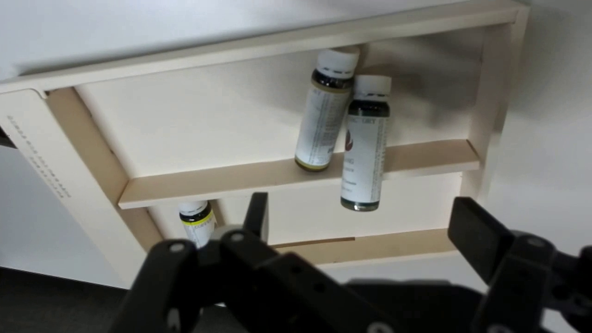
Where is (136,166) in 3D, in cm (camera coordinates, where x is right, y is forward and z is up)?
(-11.5, 24.3, 0.1)

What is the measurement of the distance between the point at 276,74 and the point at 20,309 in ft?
1.11

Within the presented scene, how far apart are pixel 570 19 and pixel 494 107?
0.191ft

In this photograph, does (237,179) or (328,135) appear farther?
(237,179)

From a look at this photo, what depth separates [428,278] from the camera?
0.33 m

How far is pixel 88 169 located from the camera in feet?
0.71

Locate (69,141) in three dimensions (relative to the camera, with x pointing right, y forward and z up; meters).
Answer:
(-0.136, 0.203, 0.016)

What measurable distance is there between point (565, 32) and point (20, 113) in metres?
0.31

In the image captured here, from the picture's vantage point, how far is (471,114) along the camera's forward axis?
0.22m

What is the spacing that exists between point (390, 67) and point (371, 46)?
0.02m

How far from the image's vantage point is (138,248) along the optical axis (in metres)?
0.26

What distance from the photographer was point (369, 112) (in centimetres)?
18.7

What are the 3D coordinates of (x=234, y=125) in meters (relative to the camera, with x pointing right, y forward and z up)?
(-0.041, 0.223, 0.028)

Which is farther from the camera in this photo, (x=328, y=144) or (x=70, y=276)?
(x=70, y=276)

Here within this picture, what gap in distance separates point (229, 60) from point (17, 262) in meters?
0.30

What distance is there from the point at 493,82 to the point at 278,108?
0.12m

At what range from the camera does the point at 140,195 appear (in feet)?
0.78

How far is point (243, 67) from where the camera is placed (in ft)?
0.65

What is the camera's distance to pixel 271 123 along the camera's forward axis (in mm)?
222

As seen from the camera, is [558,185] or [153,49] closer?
[153,49]

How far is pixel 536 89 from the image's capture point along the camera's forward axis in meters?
0.21

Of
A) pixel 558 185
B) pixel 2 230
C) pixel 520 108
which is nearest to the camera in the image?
pixel 520 108

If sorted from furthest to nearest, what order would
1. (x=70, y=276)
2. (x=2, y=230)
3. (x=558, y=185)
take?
(x=70, y=276) > (x=2, y=230) > (x=558, y=185)
